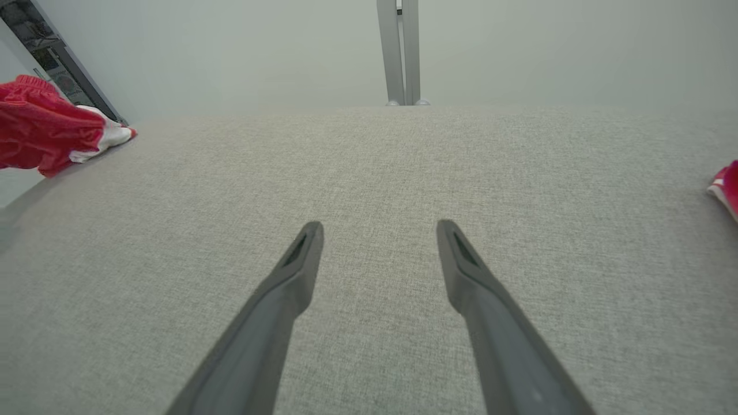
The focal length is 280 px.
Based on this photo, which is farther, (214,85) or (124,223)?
(214,85)

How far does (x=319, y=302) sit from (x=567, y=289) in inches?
5.67

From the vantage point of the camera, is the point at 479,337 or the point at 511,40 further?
the point at 511,40

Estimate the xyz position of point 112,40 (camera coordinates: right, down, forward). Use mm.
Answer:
(-727, -473, 769)

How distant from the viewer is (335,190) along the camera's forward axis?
0.817 feet

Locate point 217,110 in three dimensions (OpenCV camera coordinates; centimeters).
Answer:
(-45.3, -28.6, 84.6)

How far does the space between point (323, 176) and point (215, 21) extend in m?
0.65

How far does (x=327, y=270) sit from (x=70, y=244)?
271 millimetres

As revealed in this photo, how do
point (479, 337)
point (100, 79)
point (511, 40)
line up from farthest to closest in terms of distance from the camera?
point (100, 79) > point (511, 40) > point (479, 337)

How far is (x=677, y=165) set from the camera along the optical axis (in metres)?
0.22

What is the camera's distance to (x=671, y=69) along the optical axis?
0.48 meters

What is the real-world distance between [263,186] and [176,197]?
3.72 inches

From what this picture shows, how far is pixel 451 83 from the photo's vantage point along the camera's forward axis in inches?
24.11

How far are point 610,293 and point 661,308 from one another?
0.02m

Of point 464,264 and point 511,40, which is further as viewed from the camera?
point 511,40

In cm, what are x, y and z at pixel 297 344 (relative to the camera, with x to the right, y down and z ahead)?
(-4.1, 7.9, 16.2)

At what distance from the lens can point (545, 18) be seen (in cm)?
48.6

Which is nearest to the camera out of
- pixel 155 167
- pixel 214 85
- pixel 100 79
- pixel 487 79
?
pixel 155 167

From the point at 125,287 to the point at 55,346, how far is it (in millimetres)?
58

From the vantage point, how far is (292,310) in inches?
3.16

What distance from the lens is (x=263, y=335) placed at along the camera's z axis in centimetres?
6.7

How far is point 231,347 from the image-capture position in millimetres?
62

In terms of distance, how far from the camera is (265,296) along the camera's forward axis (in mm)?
75
